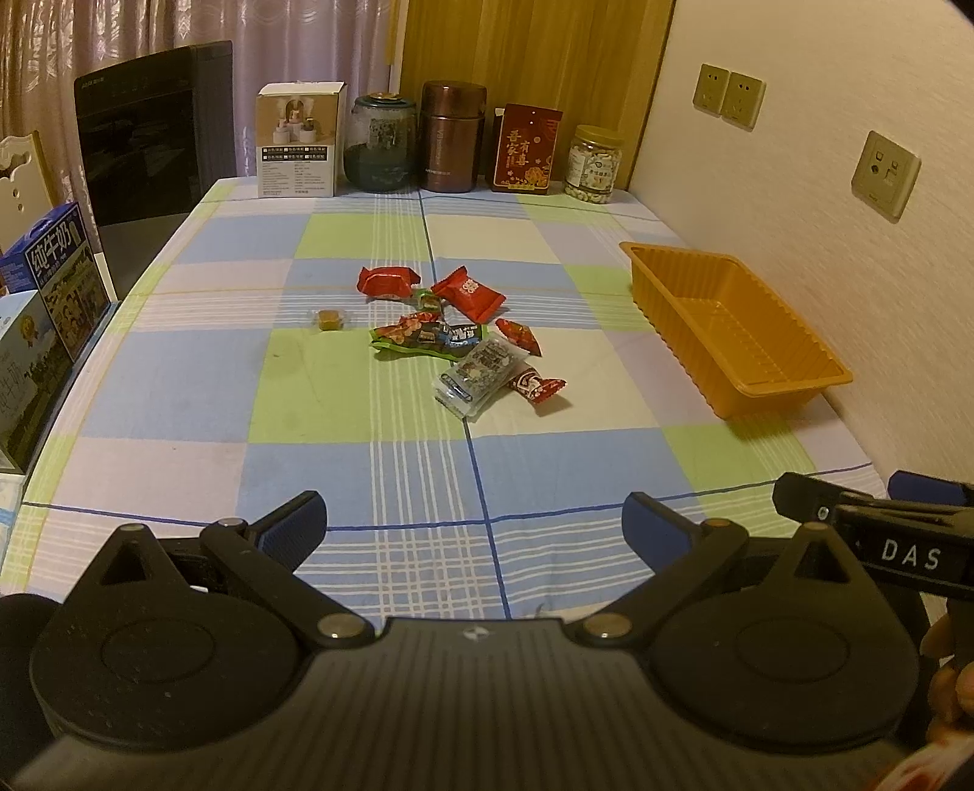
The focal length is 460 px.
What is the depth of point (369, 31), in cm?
115.3
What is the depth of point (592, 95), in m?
0.739
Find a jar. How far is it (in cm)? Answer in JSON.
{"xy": [596, 149], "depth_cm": 73.2}
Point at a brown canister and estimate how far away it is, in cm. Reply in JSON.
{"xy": [451, 119], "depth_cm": 65.7}
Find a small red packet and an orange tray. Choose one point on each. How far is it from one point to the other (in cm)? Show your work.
Small red packet: pixel (472, 297), depth: about 46.7 cm
Orange tray: pixel (738, 341), depth: about 51.4 cm
Difference across the image: about 34.4 cm
Depth difference = 51.4 - 46.7 = 4.7 cm
Total distance = sqrt(difference across the image^2 + depth difference^2) = sqrt(34.4^2 + 4.7^2) = 34.7 cm
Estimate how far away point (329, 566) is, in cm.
26.2
